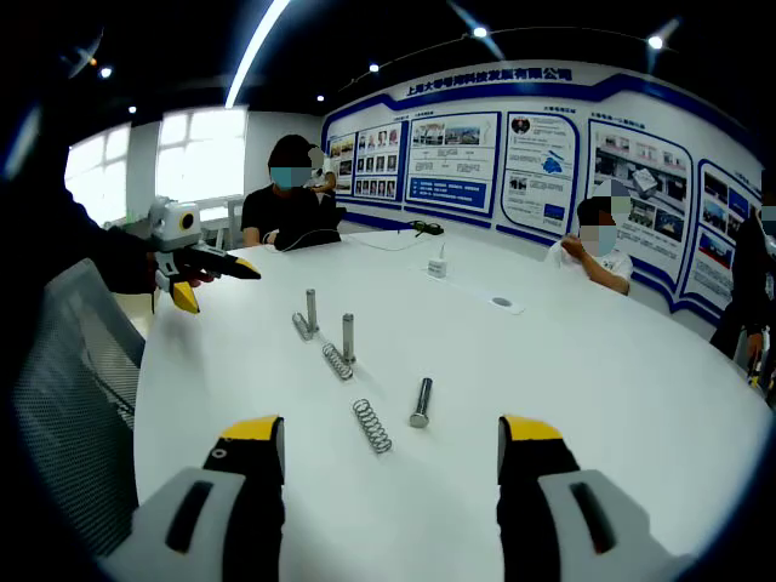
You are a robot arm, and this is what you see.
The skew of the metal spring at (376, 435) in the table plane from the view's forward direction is 27 degrees.
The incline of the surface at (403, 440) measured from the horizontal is 0 degrees.
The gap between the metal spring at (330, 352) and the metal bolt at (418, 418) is 7.2 cm.
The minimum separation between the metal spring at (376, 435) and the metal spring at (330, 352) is 3.9 cm.
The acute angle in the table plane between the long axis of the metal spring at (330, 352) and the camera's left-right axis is 55 degrees.
